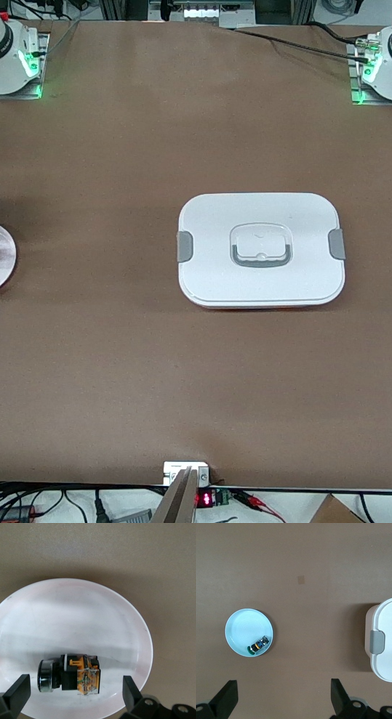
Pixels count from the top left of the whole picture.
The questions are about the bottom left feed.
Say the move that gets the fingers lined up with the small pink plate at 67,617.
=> Left: 12 mm, up: 63 mm.
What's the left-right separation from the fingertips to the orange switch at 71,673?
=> Left: 7 mm.
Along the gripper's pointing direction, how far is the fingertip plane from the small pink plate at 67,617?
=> About 16 mm.
